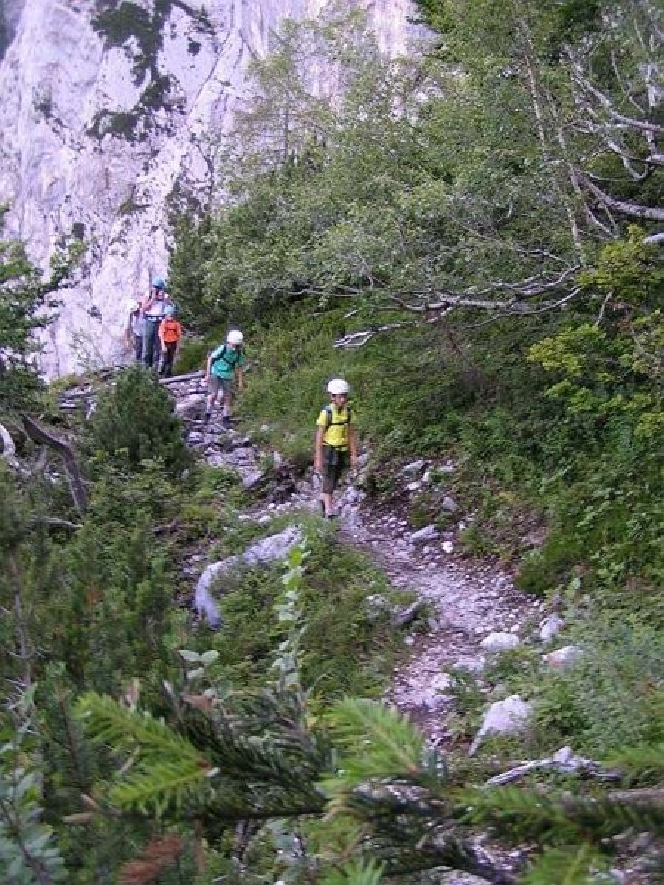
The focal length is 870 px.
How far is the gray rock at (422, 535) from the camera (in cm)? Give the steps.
Edge pixels: (409, 541), (438, 529)
Real size ≈ 32.8 cm
Size in the image = √((438 − 409)² + (541 − 529)²) = 31 px
Distance from the camera = focal length × real size / size in the image = 870 × 32.8 / 31 = 920.5 cm
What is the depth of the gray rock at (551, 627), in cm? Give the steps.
Edge pixels: (561, 617), (540, 639)
Real size ≈ 23.4 cm
Size in the image = √((561 − 540)² + (639 − 617)²) = 30 px
Distance from the camera = focal length × real size / size in the image = 870 × 23.4 / 30 = 678.6 cm
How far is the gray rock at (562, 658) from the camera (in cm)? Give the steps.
Edge pixels: (545, 666), (581, 650)
Real size ≈ 25.9 cm
Size in the image = √((581 − 545)² + (666 − 650)²) = 39 px
Distance from the camera = focal length × real size / size in the image = 870 × 25.9 / 39 = 577.8 cm
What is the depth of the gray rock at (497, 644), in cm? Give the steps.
Edge pixels: (479, 646), (518, 637)
Real size ≈ 31.4 cm
Size in the image = √((518 − 479)² + (646 − 637)²) = 40 px
Distance from the camera = focal length × real size / size in the image = 870 × 31.4 / 40 = 683.0 cm
